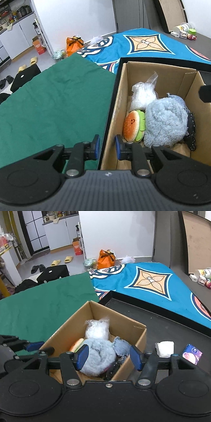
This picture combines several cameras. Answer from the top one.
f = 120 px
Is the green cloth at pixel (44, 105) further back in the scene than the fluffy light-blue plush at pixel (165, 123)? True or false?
True

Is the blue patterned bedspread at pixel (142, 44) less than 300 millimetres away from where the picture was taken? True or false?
False

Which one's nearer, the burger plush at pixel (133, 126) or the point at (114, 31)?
burger plush at pixel (133, 126)

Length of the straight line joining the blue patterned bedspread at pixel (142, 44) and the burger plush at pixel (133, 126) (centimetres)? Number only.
40.1

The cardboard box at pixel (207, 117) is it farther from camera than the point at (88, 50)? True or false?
False

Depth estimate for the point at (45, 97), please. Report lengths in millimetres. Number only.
358

